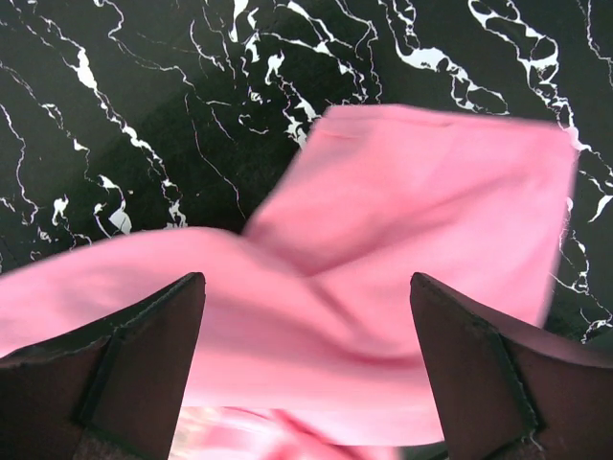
* **remaining fingertip advance to the pink cloth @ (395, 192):** 10.5 cm.
* **sideways offset of the pink cloth from fingertips:** Right 6.0 cm.
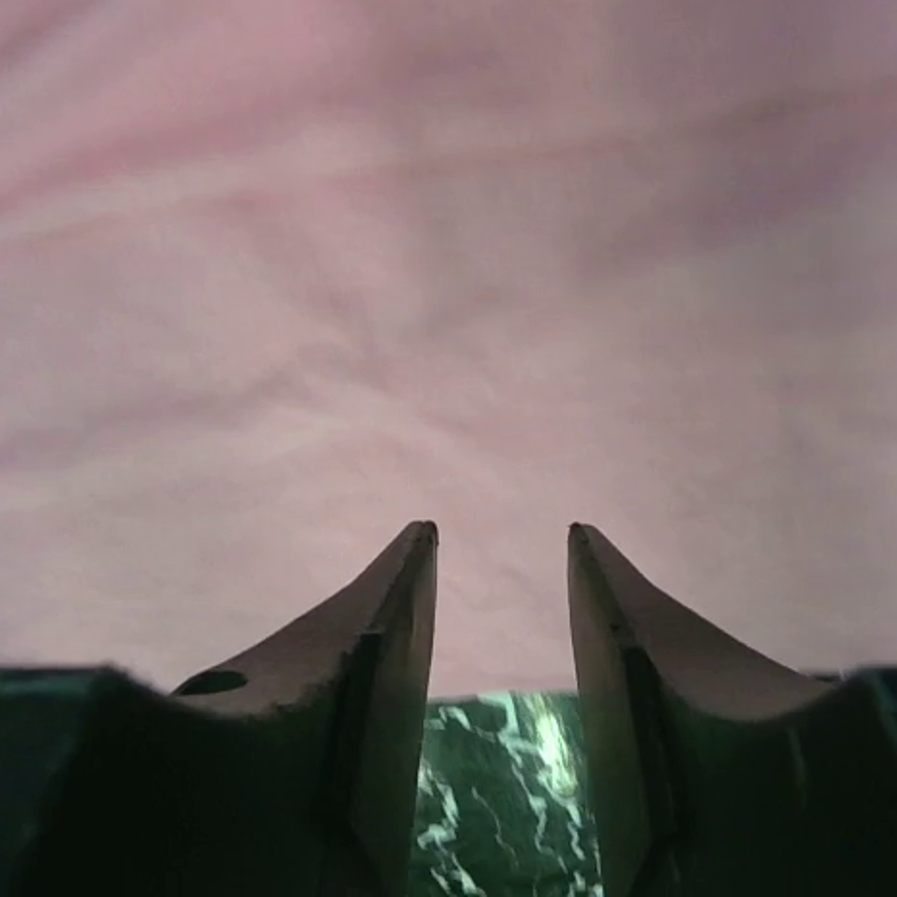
* **remaining fingertip advance to the pink cloth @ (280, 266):** 8.8 cm.
* **sideways offset of the pink cloth from fingertips:** Left 6.0 cm.
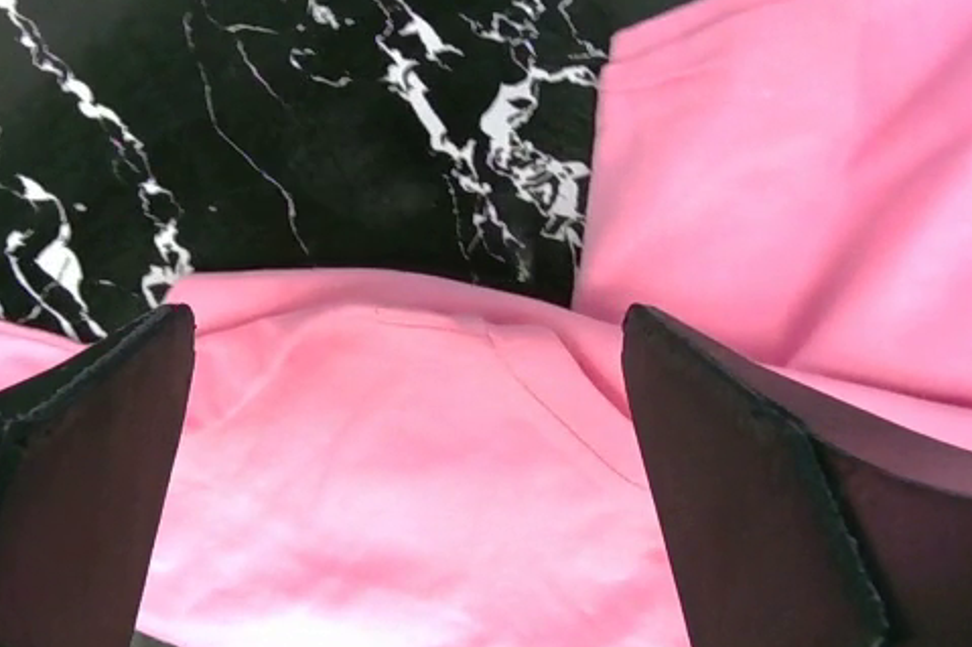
* **remaining fingertip advance to the pink cloth @ (412, 510):** 1.9 cm.
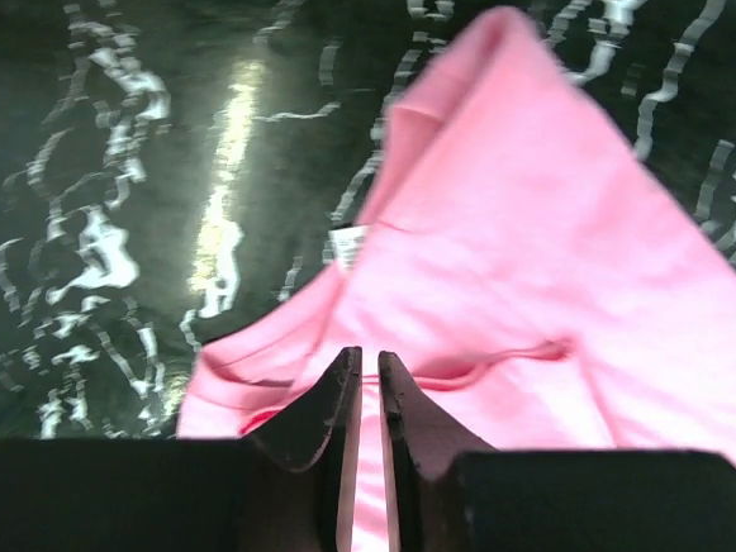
* **remaining fingertip advance to the small white label:** 7.8 cm.
